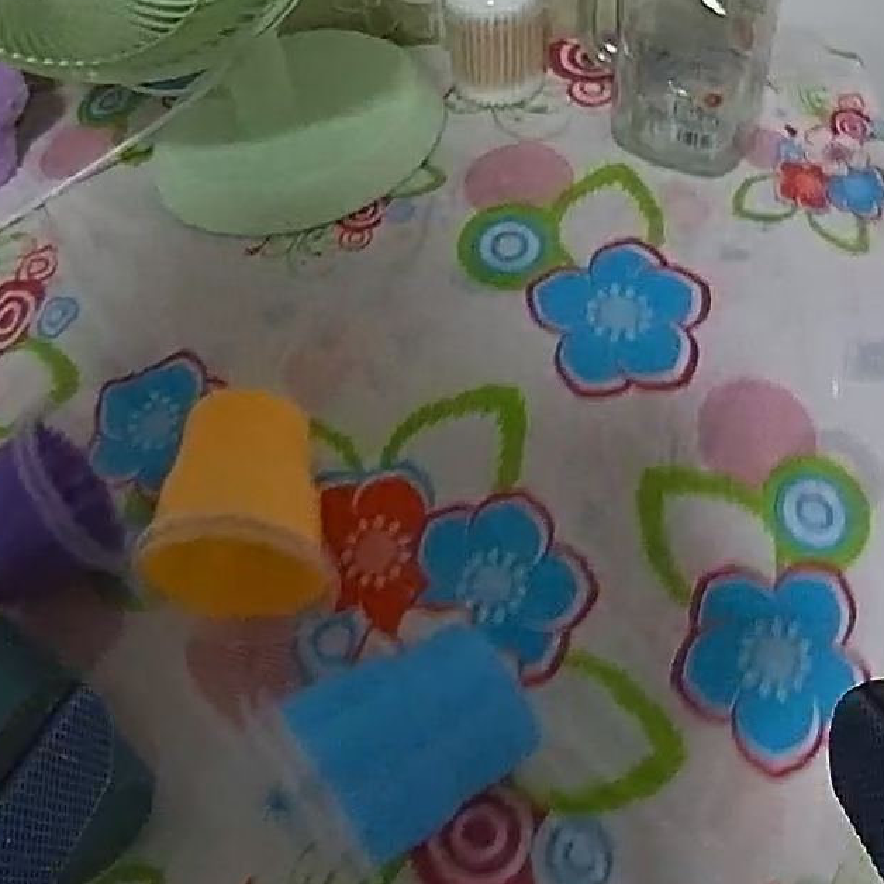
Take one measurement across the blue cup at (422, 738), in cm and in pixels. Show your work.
True size ≈ 5.6 cm
Opposite edges: (371, 656), (463, 803)
Size in pixels = √((463 - 371)² + (803 - 656)²) = 173 px
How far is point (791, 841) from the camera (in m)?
0.28
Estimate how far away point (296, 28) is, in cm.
52.9
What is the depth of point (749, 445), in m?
0.36
